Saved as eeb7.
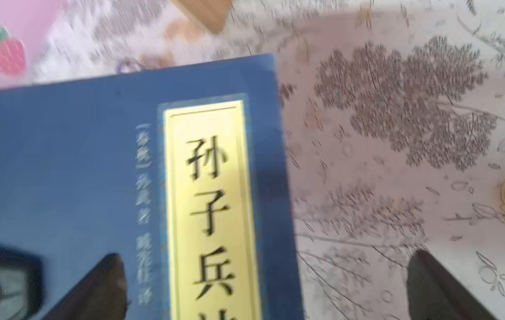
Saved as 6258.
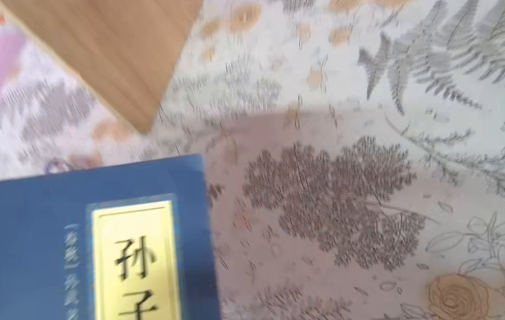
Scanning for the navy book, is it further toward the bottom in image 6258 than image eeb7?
yes
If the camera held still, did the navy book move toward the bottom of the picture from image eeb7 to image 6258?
yes
